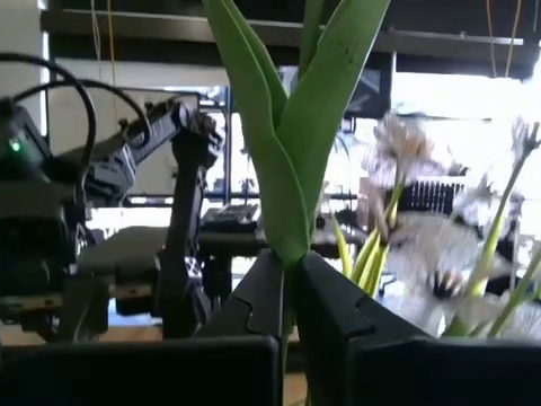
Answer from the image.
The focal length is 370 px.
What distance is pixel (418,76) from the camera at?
3.606 meters

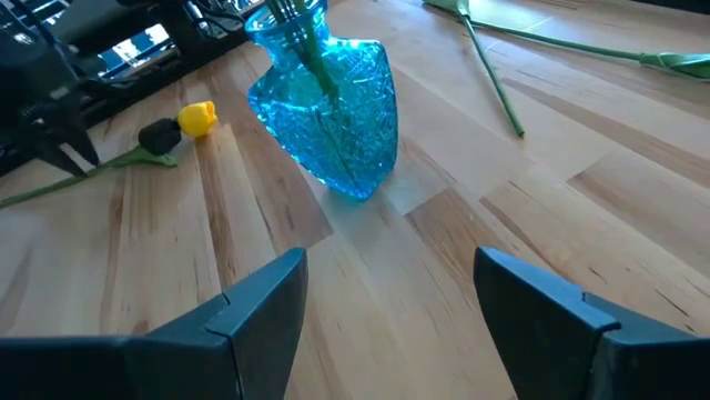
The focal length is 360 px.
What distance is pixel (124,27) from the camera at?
0.797 meters

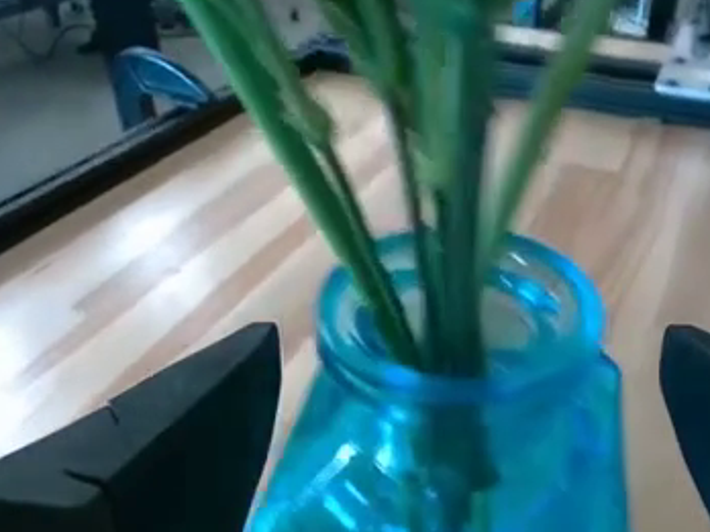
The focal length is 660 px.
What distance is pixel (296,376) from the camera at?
0.276 meters

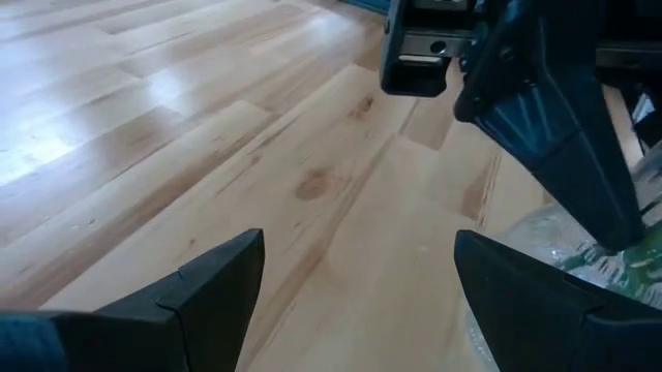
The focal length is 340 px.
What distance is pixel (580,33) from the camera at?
0.108 meters

